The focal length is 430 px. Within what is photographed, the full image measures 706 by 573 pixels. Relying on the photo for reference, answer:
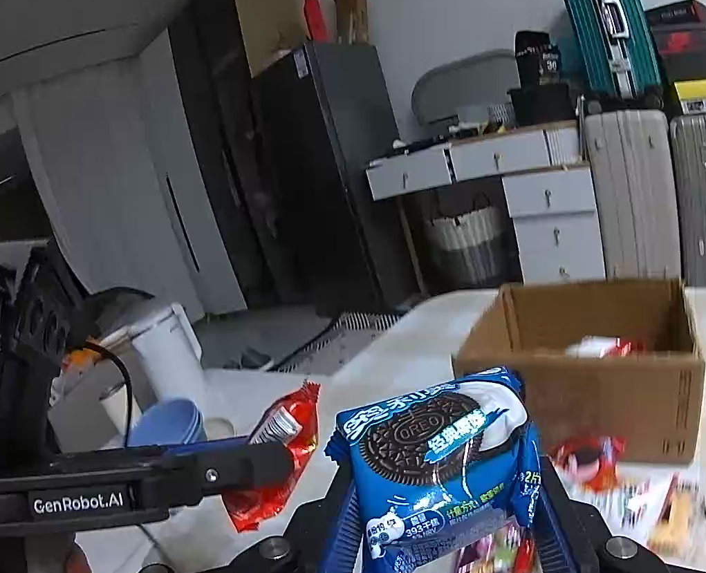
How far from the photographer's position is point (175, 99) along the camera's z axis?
314.4cm

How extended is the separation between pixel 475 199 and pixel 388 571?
6.974ft

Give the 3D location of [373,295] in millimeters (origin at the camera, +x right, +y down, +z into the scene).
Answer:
(118, 51, 2425)

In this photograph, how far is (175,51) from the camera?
3012 millimetres

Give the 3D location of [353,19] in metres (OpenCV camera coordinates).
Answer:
(-0.102, -1.798, 2.446)

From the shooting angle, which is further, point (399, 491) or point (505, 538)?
point (505, 538)

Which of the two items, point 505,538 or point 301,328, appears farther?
point 301,328

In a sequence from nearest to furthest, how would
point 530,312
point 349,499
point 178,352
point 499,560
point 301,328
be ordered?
point 349,499, point 499,560, point 530,312, point 178,352, point 301,328

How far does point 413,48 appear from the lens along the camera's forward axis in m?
2.363

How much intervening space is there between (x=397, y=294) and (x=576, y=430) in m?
2.158

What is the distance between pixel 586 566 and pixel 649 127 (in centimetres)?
176.8

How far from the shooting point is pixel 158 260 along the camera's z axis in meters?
3.587

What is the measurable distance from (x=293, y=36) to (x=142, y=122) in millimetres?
1746

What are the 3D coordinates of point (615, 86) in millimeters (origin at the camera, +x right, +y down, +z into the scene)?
(998, -889, 1377)

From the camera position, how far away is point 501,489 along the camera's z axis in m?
0.096

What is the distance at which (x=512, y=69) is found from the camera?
194.0 cm

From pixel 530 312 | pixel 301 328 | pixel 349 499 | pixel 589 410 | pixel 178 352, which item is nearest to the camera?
pixel 349 499

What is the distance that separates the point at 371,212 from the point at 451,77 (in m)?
0.918

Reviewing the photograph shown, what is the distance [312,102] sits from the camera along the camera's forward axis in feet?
7.343

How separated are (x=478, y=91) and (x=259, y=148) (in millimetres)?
1425

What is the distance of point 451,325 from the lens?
29.01 inches

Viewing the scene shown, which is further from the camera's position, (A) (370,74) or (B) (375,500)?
(A) (370,74)

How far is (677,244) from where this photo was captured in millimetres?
1356
